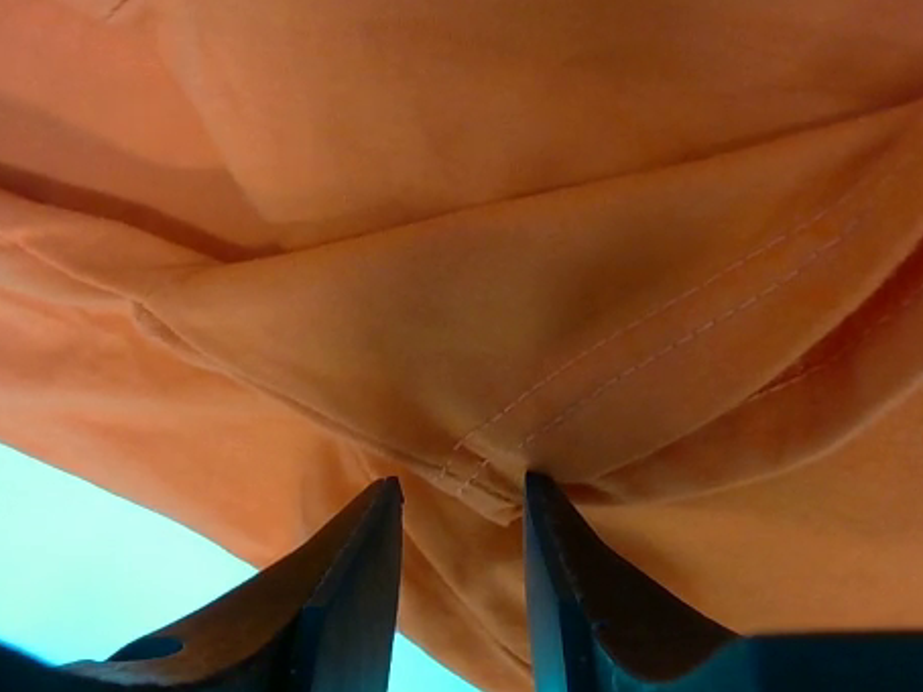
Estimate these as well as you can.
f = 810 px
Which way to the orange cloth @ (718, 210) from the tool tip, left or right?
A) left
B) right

B

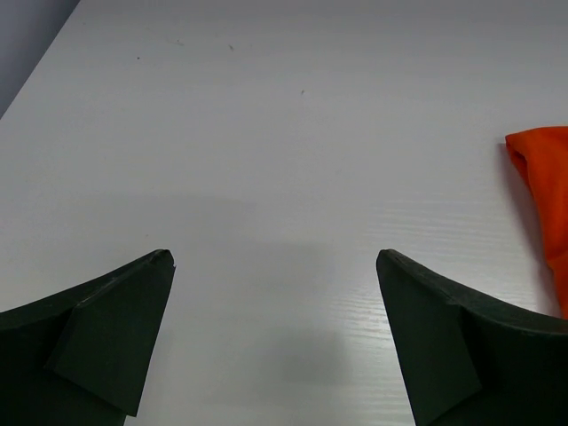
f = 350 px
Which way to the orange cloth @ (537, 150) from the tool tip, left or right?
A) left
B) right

B

